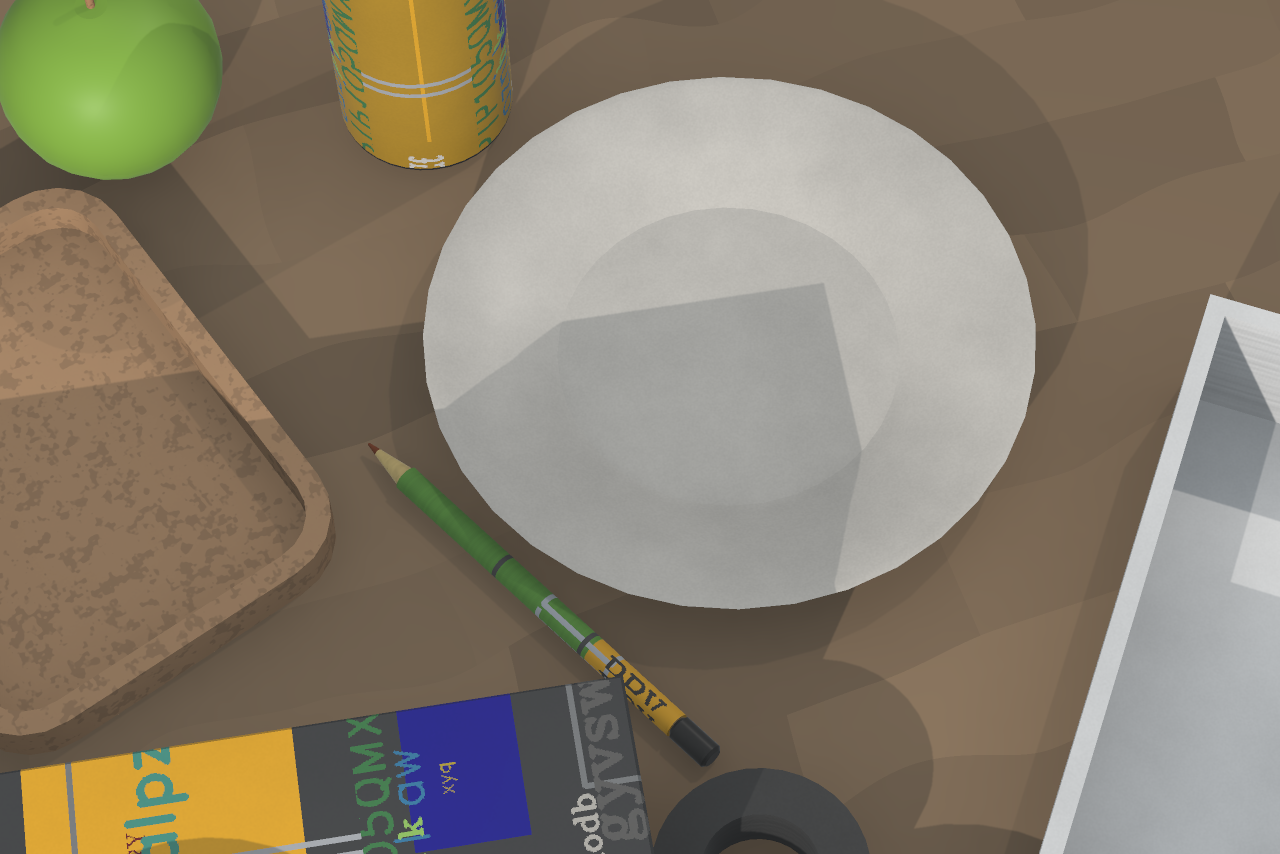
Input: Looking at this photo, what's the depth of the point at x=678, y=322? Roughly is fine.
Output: Approximately 34 in.
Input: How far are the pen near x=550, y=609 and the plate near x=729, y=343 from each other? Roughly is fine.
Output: Approximately 4 in.
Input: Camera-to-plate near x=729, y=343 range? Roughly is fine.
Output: Approximately 34 in.
